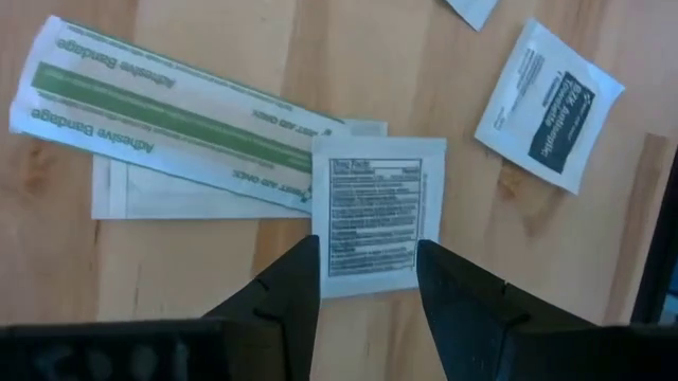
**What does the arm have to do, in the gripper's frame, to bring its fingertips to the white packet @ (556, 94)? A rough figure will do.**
Right 8 centimetres, up 5 centimetres and forward 5 centimetres.

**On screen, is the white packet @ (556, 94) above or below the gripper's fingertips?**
Above.

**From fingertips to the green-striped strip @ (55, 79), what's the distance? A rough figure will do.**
Around 10 centimetres.

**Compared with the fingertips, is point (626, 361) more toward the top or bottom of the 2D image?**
Bottom.

